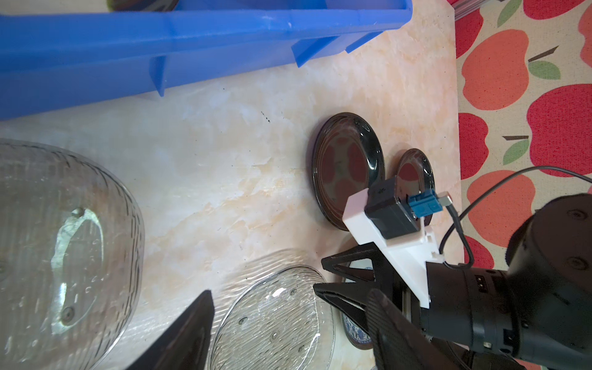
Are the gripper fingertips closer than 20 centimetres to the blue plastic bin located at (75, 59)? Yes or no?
yes
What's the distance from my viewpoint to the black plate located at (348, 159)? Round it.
29 centimetres
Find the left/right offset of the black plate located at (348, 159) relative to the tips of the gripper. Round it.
right 8 centimetres
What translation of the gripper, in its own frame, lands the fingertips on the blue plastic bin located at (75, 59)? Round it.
left 8 centimetres, up 9 centimetres and forward 3 centimetres
